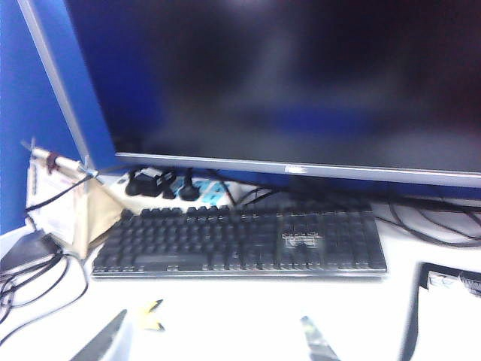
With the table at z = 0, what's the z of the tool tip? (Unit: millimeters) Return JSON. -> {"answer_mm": 301}
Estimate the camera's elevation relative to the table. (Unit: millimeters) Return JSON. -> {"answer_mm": 381}
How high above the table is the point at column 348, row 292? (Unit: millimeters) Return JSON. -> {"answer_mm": 0}
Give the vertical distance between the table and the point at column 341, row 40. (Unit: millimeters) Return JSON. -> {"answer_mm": 308}
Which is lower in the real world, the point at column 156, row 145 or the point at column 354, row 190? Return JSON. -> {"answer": "point at column 354, row 190"}
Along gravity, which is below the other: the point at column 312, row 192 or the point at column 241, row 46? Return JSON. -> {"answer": "point at column 312, row 192"}
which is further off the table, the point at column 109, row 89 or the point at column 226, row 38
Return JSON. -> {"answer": "point at column 226, row 38"}
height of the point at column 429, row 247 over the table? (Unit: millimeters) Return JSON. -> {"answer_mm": 0}
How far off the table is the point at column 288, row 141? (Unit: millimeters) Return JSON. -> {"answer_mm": 186}
